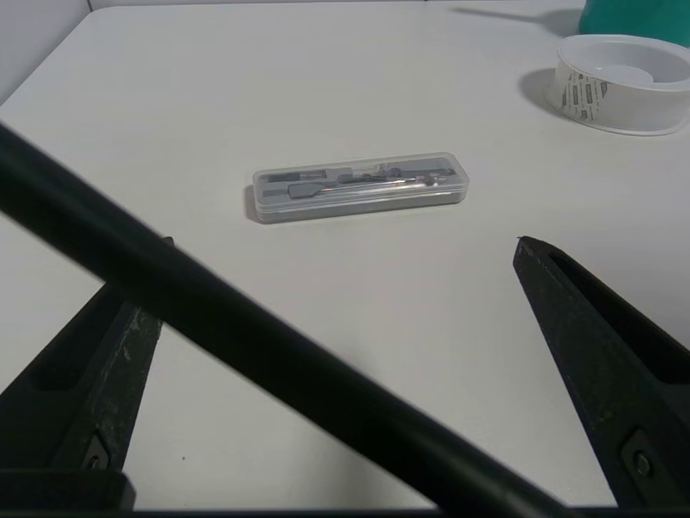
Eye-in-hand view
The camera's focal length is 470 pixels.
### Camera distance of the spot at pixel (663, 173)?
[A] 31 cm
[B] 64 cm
A

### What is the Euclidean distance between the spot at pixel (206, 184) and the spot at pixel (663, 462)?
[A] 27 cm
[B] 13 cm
A

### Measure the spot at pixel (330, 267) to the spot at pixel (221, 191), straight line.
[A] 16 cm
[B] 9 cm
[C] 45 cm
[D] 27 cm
B

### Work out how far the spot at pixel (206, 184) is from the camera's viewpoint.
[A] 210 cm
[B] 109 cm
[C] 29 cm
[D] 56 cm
C

